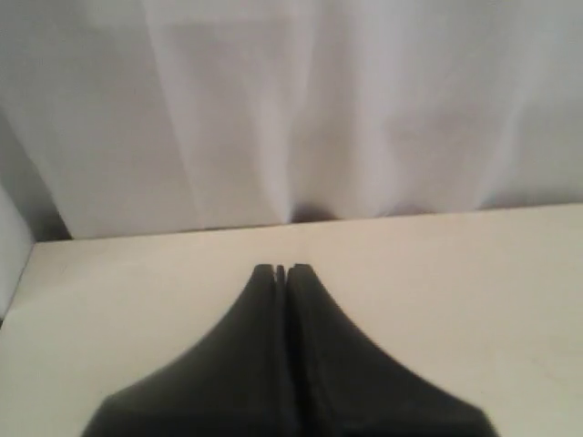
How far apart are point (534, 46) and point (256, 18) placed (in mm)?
195

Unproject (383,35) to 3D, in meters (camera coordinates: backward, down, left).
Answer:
(-0.286, -0.104, -0.059)

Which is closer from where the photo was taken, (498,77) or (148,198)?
(498,77)

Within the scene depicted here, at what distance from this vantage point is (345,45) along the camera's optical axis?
28.7 cm

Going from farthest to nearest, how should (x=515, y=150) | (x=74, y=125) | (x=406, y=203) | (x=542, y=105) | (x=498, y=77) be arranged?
(x=406, y=203), (x=515, y=150), (x=542, y=105), (x=498, y=77), (x=74, y=125)

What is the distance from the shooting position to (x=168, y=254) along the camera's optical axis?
0.408 meters

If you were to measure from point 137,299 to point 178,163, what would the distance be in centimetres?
12.6

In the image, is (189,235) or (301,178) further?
(189,235)

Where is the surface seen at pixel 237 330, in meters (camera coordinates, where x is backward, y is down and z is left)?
(-0.081, 0.024, 0.009)

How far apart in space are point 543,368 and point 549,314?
0.047 m

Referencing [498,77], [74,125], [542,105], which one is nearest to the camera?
[74,125]

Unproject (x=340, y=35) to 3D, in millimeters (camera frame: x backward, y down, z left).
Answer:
(-281, -101, -32)

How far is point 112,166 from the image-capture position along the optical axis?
339 millimetres

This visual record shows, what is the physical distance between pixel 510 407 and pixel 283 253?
20.5 centimetres

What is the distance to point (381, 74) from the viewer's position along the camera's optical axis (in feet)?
1.011

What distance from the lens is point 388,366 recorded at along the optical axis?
7.0cm

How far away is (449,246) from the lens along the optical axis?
401mm

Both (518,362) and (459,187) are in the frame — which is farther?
(459,187)

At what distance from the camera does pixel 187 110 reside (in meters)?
0.302

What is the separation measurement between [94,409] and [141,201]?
6.21 inches

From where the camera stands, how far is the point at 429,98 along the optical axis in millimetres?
336

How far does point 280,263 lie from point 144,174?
5.42 inches

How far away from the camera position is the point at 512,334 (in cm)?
34.4
